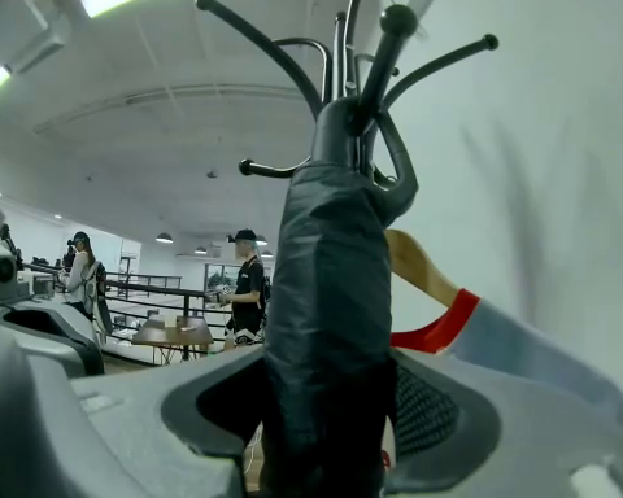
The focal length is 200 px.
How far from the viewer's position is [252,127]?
9.559ft

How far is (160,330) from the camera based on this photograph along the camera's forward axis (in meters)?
1.33

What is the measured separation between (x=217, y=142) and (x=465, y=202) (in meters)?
3.94

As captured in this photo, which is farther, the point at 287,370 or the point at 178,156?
the point at 178,156

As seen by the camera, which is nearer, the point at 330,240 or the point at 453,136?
the point at 330,240

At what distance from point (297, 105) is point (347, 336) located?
3.22m

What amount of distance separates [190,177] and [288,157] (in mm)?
2294

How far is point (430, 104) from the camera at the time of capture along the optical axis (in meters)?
0.44

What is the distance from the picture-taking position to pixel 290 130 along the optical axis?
3.03 metres

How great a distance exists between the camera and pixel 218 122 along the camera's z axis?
270.0cm

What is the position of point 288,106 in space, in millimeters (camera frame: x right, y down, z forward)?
(-365, -2079, 2510)

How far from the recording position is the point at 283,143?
3.35 m

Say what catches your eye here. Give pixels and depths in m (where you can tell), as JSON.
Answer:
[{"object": "rack", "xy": [347, 59]}, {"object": "umbrella", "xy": [329, 344], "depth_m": 0.079}]

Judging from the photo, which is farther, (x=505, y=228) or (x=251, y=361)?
(x=505, y=228)

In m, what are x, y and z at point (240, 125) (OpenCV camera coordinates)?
(-1.188, -2.020, 2.840)

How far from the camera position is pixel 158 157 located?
10.810 ft

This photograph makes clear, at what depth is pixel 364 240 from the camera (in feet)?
0.31

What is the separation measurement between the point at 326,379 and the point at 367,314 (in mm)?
34
